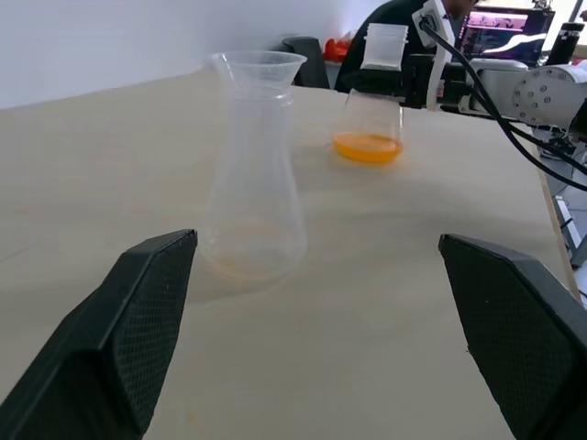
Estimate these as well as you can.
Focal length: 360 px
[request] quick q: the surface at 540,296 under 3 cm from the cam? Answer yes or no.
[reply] no
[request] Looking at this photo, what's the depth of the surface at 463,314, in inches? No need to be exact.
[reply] 3 in or so.
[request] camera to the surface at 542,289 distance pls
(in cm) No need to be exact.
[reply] The surface at 542,289 sits about 7 cm away.
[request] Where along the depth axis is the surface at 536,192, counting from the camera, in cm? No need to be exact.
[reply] Its depth is about 42 cm.
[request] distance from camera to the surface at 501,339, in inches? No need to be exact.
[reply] Roughly 3 in.
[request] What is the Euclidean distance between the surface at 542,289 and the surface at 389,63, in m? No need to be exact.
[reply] Close to 0.35 m.
